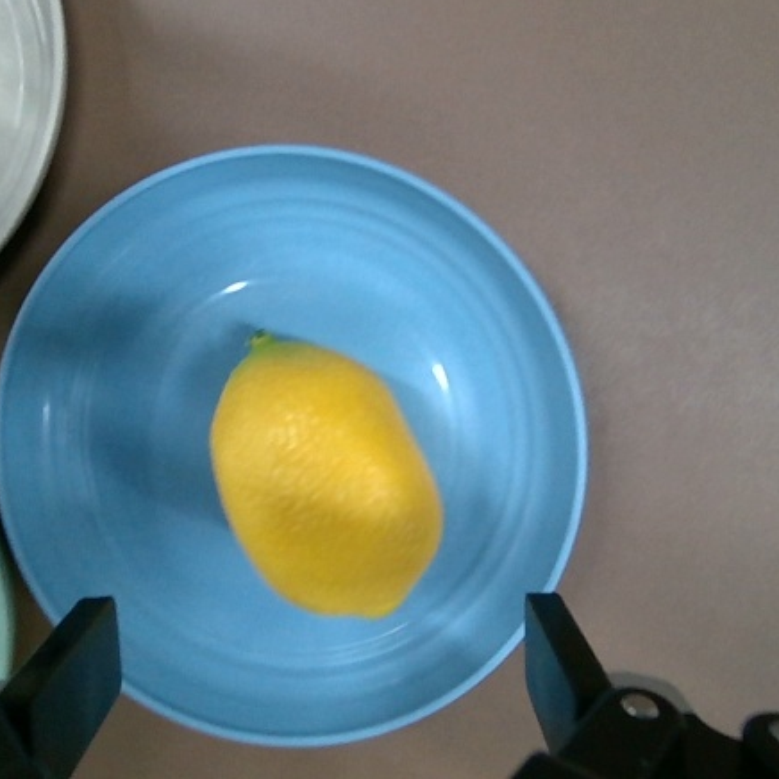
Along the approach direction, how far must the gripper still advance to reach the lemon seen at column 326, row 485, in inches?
0.8 in
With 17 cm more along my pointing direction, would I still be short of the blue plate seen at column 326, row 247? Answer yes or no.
No
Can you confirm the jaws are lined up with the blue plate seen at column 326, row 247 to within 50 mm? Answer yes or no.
No
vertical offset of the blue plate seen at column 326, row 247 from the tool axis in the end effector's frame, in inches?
3.4 in up
